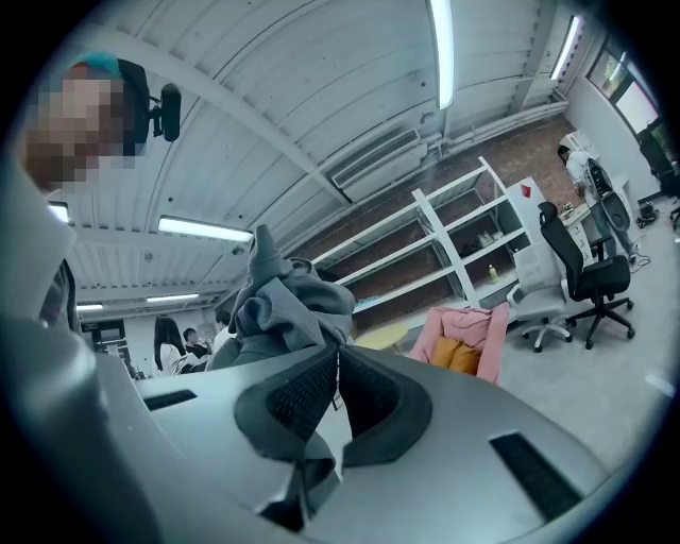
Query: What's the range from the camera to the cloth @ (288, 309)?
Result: 5.4 in.
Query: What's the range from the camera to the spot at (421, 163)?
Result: 88.0 in.
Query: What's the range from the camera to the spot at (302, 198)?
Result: 99.9 in.
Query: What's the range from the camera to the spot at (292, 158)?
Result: 60.2 in.
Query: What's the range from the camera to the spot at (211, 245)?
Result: 99.9 in.
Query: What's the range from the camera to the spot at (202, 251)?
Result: 98.9 in.
